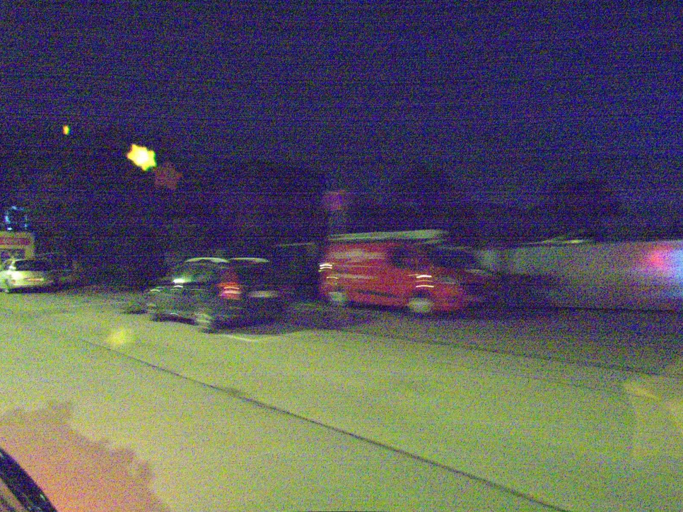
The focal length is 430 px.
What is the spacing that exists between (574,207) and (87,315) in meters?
40.2

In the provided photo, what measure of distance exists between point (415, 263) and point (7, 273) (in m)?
20.8

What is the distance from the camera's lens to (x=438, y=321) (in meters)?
9.97

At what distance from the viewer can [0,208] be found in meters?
43.5

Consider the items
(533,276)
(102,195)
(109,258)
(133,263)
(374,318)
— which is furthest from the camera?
(109,258)

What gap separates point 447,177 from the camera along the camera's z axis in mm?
67092

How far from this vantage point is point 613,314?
1137cm

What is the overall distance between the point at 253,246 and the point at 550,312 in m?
11.1

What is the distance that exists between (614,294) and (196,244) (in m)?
14.7

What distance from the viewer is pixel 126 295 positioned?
19.4m

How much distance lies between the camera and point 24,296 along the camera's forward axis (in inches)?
798

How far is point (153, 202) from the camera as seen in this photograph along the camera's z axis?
69.2 feet

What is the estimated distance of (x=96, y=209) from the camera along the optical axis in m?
21.8

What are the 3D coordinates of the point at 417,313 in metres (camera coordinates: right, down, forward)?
(1.88, 1.38, 10.51)

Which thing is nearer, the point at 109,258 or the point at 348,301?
the point at 348,301

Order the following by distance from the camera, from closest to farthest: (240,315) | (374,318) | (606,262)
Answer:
(240,315) → (374,318) → (606,262)

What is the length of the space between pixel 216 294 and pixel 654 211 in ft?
287

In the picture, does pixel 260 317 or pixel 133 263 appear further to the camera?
pixel 133 263

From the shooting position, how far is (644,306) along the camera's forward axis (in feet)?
38.5

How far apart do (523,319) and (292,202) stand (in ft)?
108

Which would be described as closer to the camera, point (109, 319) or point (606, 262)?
point (109, 319)

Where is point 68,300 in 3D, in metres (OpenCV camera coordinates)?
(-11.24, 1.76, 17.63)

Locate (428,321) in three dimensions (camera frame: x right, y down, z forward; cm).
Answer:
(207, 151, 1009)
